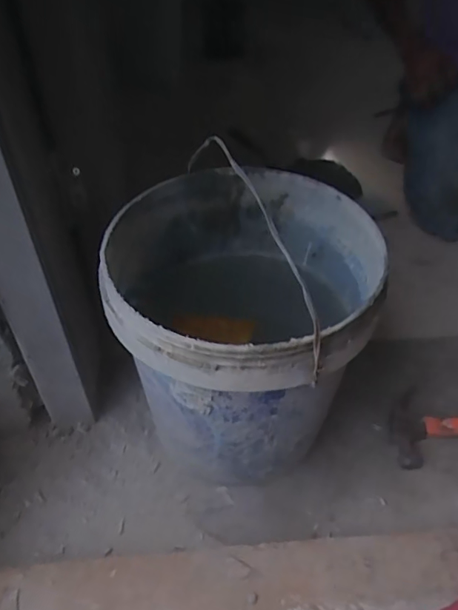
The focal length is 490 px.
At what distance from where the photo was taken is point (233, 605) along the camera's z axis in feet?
1.674

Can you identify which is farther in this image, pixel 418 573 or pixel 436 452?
pixel 436 452

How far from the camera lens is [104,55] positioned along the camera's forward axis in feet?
4.194

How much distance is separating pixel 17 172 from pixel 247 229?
0.320 m

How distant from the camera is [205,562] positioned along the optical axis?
21.08 inches

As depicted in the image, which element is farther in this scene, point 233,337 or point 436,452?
point 436,452

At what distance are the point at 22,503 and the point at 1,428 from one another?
0.351 ft

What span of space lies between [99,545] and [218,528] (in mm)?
147

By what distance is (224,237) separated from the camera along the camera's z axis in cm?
68.9

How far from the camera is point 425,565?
53.2 cm

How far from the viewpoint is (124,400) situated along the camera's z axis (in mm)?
783

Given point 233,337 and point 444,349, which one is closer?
point 233,337

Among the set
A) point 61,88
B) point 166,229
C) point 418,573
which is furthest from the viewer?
point 61,88

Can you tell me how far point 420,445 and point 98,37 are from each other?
48.56 inches

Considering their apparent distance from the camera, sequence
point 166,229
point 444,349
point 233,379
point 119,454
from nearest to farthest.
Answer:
point 233,379 < point 166,229 < point 119,454 < point 444,349

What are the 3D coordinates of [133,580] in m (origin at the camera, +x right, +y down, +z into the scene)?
(-0.100, 0.292, 0.523)

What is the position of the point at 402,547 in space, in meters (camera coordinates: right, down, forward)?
(0.196, 0.274, 0.549)

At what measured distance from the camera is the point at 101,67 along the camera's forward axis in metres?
1.317

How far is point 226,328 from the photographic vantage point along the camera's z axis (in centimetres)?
58.9

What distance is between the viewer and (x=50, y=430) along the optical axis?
71.4 cm

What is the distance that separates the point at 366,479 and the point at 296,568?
0.190 meters

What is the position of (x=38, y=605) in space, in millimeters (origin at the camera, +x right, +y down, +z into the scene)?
(-194, 306, 505)

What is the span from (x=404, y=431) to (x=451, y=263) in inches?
18.14
